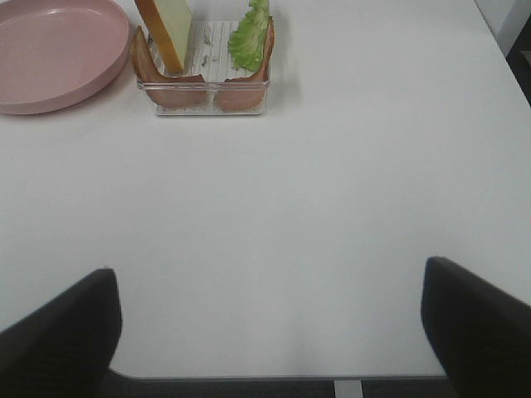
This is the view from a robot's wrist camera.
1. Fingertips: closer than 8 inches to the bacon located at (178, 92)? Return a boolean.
false
